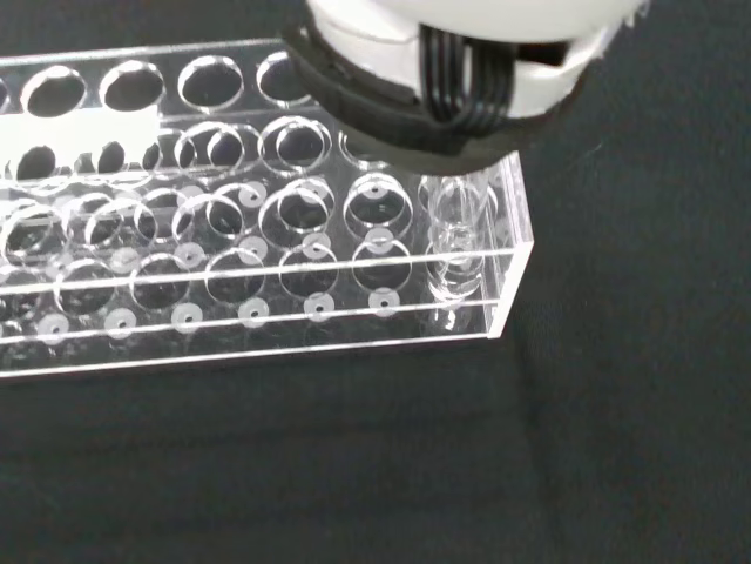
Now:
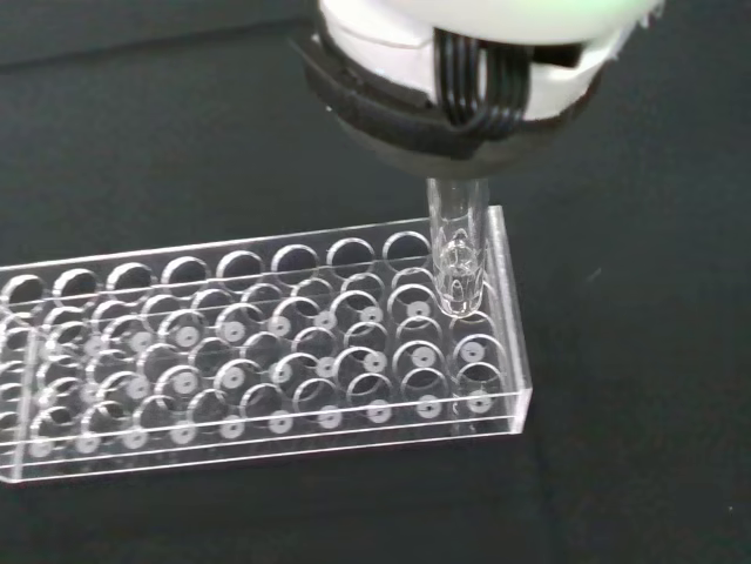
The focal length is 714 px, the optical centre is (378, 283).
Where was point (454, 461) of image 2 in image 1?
[417, 369]
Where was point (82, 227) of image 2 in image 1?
out of view
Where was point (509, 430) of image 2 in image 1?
[487, 331]
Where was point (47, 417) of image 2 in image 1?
out of view
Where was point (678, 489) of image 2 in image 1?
[698, 407]
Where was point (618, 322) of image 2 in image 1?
[624, 209]
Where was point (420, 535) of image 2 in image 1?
[370, 459]
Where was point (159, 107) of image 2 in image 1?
out of view
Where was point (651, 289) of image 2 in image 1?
[664, 172]
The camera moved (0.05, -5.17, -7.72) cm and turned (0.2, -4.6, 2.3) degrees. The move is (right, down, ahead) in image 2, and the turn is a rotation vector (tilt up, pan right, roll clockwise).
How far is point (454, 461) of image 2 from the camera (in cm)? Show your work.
Same point in image 1: (417, 369)
Lens distortion: small
Corrected for the turn = (417, 369) rotated by (-0.2, 4.6, -2.3) degrees = (478, 369)
Disparity in y = 369 − 461 = -92 px
Pixels from centre = 369 − 283 = 86 px
Depth = (focal length × move down − pixels from centre × move ahead) ÷ disparity = (714 × (-5.17) − 86 × (-7.72)) ÷ (-92) = (-3691.38 − (-663.92)) ÷ (-92) = -3027.46 ÷ (-92) = 32.9 cm
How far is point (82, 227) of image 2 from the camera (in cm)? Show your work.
Same point in image 1: out of view, so can't triangulate
Estimated depth ≈ 41.3 cm
